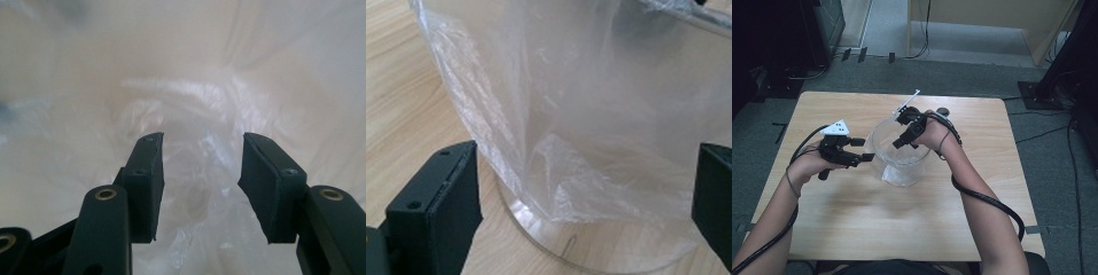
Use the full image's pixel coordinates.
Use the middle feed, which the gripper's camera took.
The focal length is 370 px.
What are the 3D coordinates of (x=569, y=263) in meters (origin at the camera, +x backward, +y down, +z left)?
(-0.197, 0.069, -0.011)

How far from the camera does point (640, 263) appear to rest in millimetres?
204

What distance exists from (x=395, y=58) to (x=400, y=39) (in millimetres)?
23

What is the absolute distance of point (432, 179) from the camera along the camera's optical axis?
8.0 centimetres

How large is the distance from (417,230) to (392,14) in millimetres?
294

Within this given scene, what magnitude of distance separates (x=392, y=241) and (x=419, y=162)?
162mm

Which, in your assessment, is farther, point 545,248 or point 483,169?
point 483,169

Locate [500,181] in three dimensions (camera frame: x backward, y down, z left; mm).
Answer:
(-222, 27, 30)

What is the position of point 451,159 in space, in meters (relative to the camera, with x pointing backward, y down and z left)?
(-0.091, 0.005, 0.024)

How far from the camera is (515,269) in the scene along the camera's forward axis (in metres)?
0.191

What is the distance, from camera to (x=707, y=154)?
0.297 feet

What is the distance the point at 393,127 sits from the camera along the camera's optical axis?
237 millimetres

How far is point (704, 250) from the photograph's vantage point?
21.6 centimetres

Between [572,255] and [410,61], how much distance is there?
187mm

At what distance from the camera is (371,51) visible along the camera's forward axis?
0.279m

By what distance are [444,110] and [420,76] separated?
0.125 ft

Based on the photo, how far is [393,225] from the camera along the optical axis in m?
0.068

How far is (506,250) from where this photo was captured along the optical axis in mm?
197

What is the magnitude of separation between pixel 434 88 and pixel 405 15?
92 millimetres

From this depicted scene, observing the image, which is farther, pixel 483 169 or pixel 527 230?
pixel 483 169
